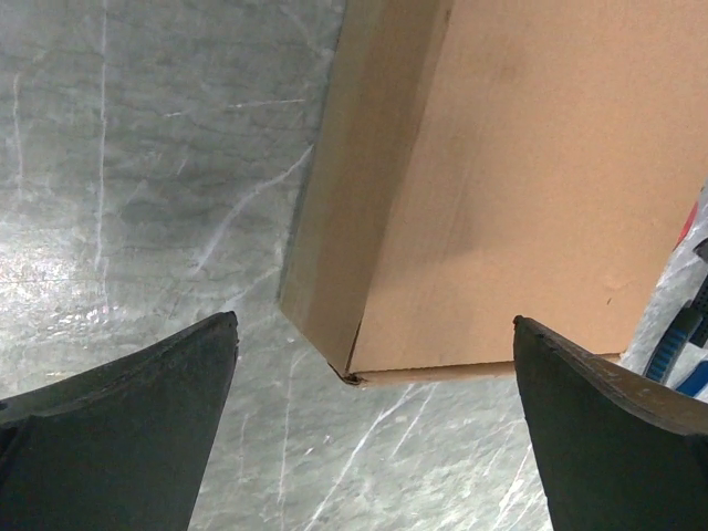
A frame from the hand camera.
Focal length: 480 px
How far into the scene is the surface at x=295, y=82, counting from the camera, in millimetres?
186mm
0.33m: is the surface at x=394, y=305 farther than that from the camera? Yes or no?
no
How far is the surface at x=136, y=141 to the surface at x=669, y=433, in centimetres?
17.5cm
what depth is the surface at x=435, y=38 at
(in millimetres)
138mm
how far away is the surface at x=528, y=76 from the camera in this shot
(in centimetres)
15.5cm
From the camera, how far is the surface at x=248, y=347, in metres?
0.224m
